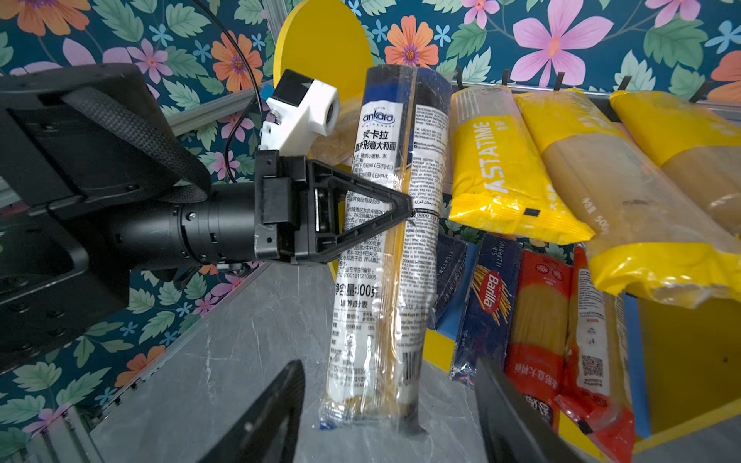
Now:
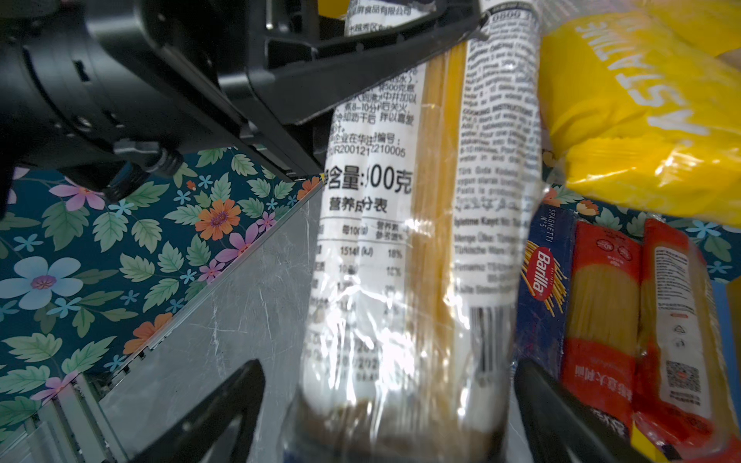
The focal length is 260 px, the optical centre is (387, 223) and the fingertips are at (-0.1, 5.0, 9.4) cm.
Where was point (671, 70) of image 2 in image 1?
[504, 157]
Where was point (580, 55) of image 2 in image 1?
[470, 143]
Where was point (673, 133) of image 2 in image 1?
[494, 192]
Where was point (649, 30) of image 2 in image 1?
[507, 130]
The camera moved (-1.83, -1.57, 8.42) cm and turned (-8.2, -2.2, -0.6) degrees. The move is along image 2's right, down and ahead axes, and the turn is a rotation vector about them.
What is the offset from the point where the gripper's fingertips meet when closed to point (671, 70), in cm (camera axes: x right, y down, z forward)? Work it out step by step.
Match in image 1: (504, 157)
Lens distortion: small
Corrected for the turn = (504, 157) rotated by (8.2, 2.2, 0.6) degrees = (523, 115)
Shift in x = 523 - 671 = -148 px
Pixels from centre = 523 - 387 = 136 px
Depth = (focal length * move right - pixels from centre * move ahead) / shift = (260 * (-1.83) - 136 * 8.42) / (-148) = (-475.8 - 1145.12) / (-148) = -1620.92 / (-148) = 11.0 cm
Right of the camera: about 12.1 cm
Down from the camera: about -6.2 cm
From the fingertips = (right, down, depth) - fingertips = (12.1, -6.2, 11.0) - (-0.1, 5.0, 9.4) = (12.2, -11.2, 1.6) cm
Between the fingers? no
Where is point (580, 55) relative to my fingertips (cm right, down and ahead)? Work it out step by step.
Match in image 1: (470, 143)
Lens distortion: small
Corrected for the turn = (470, 143) rotated by (8.2, 2.2, 0.6) degrees = (487, 100)
Shift in x = 487 - 580 = -93 px
Pixels from centre = 487 - 387 = 100 px
Depth = (focal length * move right - pixels from centre * move ahead) / shift = (260 * (-1.83) - 100 * 8.42) / (-93) = (-475.8 - 842) / (-93) = -1317.8 / (-93) = 14.2 cm
Right of the camera: about 10.6 cm
Down from the camera: about -8.6 cm
From the fingertips = (right, down, depth) - fingertips = (10.6, -8.6, 14.2) - (-0.1, 5.0, 9.4) = (10.7, -13.6, 4.8) cm
Between the fingers? no
